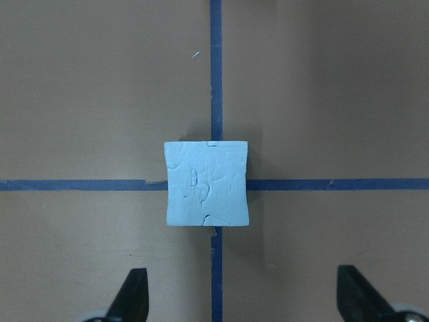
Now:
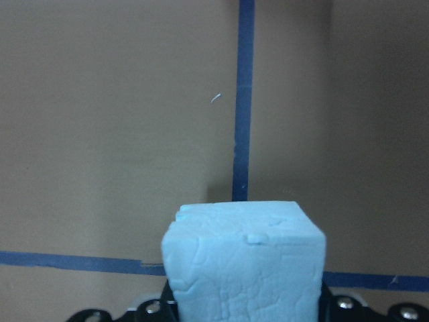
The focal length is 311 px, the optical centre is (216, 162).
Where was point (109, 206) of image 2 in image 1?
[119, 140]
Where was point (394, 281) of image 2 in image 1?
[331, 183]
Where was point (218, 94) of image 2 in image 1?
[197, 52]
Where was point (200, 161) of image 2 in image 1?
[186, 102]
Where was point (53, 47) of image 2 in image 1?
[71, 20]
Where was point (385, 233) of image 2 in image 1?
[322, 148]
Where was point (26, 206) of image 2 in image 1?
[54, 143]
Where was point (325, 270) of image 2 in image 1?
[281, 178]
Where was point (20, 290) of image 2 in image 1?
[51, 210]
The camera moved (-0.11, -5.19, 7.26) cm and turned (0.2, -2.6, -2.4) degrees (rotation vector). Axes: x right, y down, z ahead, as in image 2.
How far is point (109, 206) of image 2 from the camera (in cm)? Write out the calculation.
Same point in image 1: (119, 140)
Lens distortion: small
Corrected for the turn = (119, 140) rotated by (-0.2, 2.6, 2.4) degrees = (135, 138)
Shift in y = 138 − 206 = -68 px
Pixels from centre = 138 − 162 = -24 px
Depth = (focal length × move down − pixels from centre × move ahead) ÷ shift = (311 × (-5.19) − (-24) × 7.26) ÷ (-68) = (-1614.09 − (-174.24)) ÷ (-68) = -1439.85 ÷ (-68) = 21.2 cm
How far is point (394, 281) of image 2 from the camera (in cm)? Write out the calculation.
Same point in image 1: (331, 183)
Lens distortion: small
Corrected for the turn = (331, 183) rotated by (-0.2, 2.6, 2.4) degrees = (346, 190)
Shift in y = 190 − 281 = -91 px
Pixels from centre = 190 − 162 = 28 px
Depth = (focal length × move down − pixels from centre × move ahead) ÷ shift = (311 × (-5.19) − 28 × 7.26) ÷ (-91) = (-1614.09 − 203.28) ÷ (-91) = -1817.37 ÷ (-91) = 20.0 cm
